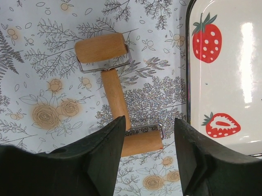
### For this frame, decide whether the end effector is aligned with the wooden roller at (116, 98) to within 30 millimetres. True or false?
False

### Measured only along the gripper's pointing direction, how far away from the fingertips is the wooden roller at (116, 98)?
Roughly 72 millimetres.

